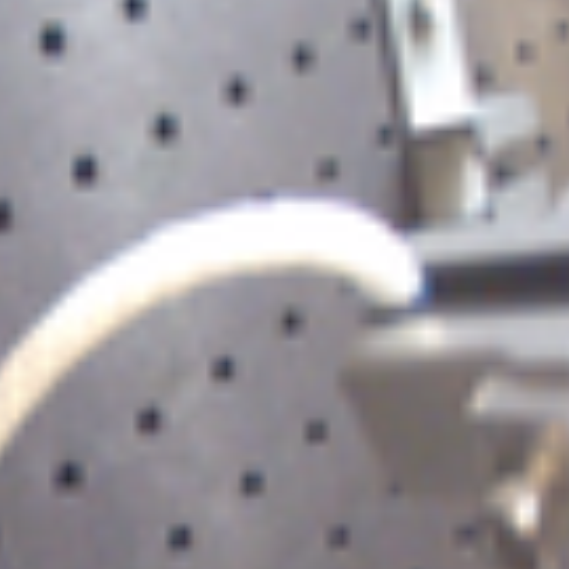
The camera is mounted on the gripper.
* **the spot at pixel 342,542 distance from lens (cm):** 32
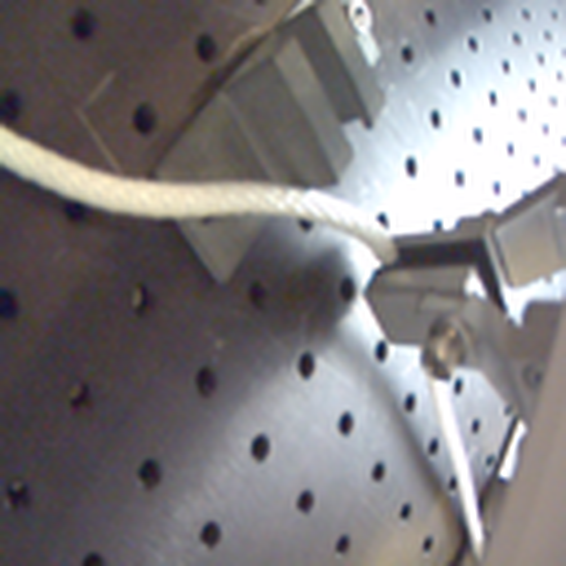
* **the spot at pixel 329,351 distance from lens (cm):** 15
